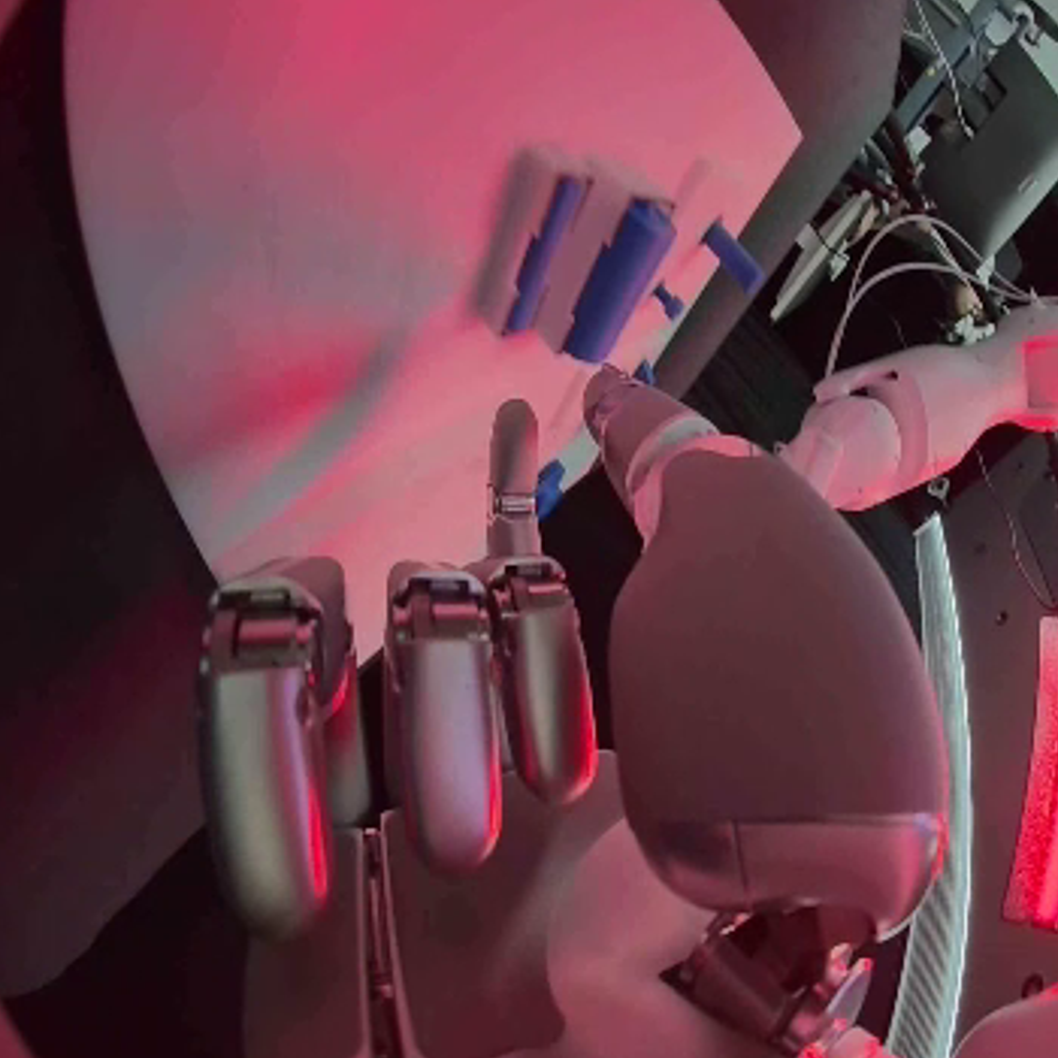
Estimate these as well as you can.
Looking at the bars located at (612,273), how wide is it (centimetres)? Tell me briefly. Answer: A gripper closing on the bars located at (612,273) needs an opening of about 2.2 centimetres.
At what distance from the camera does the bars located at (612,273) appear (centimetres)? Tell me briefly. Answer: The bars located at (612,273) has a depth from the camera of 14.3 centimetres.
